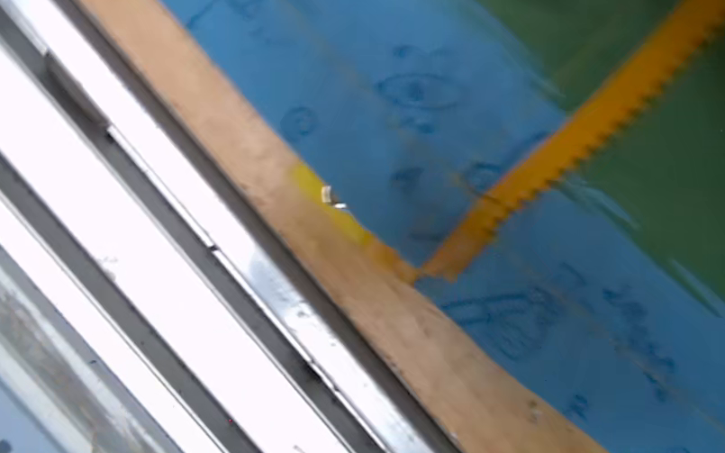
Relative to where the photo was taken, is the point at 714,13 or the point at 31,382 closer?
the point at 714,13

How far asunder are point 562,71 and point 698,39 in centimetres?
2.5

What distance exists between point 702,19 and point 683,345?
0.216 feet

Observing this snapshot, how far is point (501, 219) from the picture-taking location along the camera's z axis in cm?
14.3

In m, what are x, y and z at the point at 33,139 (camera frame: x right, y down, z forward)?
(-0.085, -0.021, 0.143)

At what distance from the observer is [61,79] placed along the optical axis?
14.2 cm

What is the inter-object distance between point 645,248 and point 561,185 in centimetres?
2.3

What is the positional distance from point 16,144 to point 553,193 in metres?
0.130

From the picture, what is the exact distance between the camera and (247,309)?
0.511 feet

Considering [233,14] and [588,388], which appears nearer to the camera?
[233,14]

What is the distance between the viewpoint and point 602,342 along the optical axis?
15.2 centimetres

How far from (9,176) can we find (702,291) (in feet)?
0.547

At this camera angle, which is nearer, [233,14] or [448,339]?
[233,14]

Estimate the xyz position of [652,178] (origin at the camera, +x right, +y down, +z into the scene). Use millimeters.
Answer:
(59, -10, 142)

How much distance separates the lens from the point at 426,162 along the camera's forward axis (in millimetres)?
139

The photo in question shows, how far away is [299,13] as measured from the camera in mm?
130

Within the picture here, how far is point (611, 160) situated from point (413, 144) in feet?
0.133

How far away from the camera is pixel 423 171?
14.0 centimetres

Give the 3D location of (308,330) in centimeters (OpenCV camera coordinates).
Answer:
(-1.5, 2.5, 15.6)

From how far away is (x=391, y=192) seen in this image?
14.2cm

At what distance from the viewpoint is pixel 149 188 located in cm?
14.8
